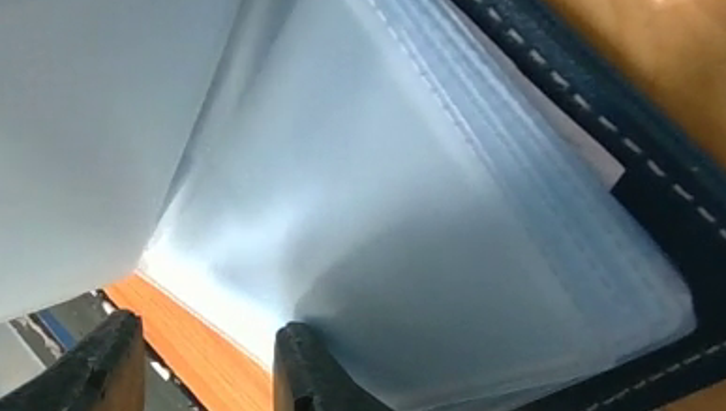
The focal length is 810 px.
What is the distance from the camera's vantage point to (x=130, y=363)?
13.1cm

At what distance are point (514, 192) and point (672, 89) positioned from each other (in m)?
0.02

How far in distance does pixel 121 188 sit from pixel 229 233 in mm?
19

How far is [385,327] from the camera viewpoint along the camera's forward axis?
11.7cm

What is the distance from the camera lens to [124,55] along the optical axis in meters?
0.10

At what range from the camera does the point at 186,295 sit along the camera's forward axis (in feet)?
0.50

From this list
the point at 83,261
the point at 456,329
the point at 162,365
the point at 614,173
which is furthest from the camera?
the point at 162,365

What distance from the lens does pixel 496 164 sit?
92 millimetres

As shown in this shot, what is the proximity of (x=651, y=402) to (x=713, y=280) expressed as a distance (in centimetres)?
2.0

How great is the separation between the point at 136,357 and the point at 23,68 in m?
0.07

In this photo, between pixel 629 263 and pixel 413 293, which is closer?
pixel 629 263

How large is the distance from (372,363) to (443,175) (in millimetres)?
39

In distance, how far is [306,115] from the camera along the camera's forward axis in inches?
4.20

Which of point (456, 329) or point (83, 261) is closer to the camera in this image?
point (456, 329)

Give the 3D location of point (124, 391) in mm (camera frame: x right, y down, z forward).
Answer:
(-39, 30, 125)

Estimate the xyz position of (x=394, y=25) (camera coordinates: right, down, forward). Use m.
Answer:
(0.003, -0.020, 0.092)

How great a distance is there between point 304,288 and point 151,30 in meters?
0.05

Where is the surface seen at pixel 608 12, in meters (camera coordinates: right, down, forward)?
(0.022, -0.018, 0.080)

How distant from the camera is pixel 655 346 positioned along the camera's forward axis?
9.0 cm

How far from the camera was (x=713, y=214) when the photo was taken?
3.15 inches

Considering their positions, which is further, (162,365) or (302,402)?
(162,365)

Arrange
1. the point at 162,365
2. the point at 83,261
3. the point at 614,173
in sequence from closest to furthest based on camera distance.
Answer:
the point at 614,173 < the point at 83,261 < the point at 162,365

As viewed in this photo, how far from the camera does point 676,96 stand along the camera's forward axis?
0.262 ft
